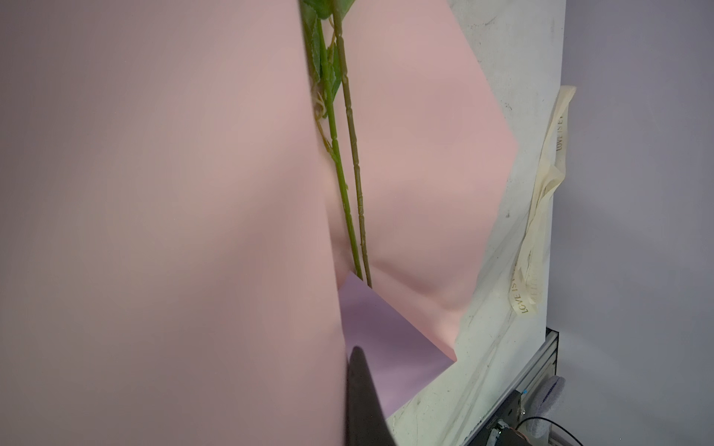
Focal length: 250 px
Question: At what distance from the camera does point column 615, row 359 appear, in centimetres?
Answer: 51.0 centimetres

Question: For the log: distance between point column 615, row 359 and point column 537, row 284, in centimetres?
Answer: 27.5 centimetres

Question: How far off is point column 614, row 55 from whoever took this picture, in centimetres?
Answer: 43.1 centimetres

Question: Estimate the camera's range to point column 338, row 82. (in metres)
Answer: 0.187 metres

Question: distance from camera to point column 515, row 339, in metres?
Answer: 0.450 metres

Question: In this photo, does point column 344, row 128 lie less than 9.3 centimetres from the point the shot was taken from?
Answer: no

